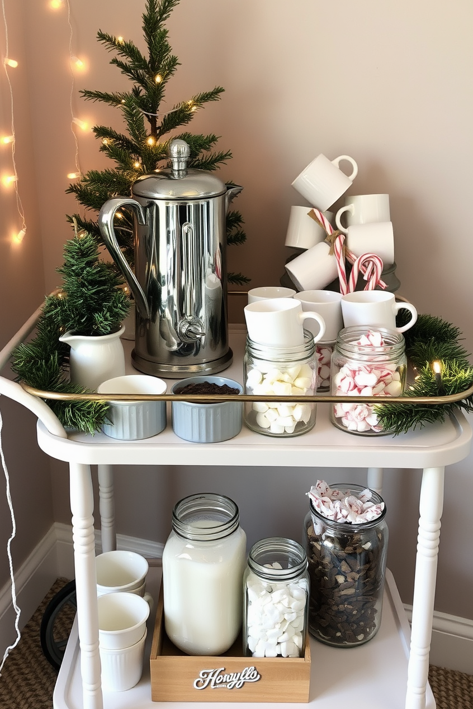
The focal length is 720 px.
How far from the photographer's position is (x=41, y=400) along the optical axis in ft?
3.08

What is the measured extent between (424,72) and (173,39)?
44 cm

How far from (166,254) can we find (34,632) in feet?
3.03

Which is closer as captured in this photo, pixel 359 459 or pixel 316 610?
pixel 359 459

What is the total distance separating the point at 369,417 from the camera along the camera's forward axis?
95 cm

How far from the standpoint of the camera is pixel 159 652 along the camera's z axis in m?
1.13

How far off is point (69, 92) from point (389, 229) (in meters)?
0.68

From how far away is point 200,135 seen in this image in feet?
4.09

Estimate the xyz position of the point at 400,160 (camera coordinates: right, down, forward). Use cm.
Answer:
(28, -34, 124)

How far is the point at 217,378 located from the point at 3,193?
613 millimetres

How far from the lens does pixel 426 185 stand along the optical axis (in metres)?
1.24

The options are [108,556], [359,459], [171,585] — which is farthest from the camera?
[108,556]

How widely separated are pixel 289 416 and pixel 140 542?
2.68 ft

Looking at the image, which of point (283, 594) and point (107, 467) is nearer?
point (283, 594)

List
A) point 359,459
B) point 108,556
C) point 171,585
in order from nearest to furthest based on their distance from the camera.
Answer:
point 359,459 < point 171,585 < point 108,556

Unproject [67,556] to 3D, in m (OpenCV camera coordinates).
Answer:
(-0.40, 0.48, 1.70)

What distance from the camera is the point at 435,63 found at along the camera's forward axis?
117 cm

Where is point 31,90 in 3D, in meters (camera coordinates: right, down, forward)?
(-0.40, -0.52, 1.38)

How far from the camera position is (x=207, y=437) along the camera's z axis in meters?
0.93

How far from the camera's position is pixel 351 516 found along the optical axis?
1144 mm

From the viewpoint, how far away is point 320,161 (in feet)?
3.87

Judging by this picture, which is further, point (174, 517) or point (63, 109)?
point (63, 109)

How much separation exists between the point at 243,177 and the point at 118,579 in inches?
29.9
